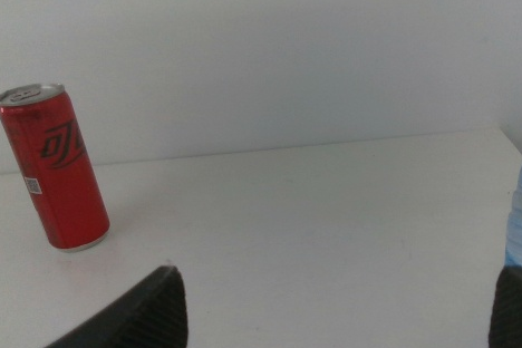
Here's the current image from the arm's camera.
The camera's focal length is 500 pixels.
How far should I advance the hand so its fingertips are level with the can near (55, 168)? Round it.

31 centimeters

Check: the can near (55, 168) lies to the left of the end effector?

Yes

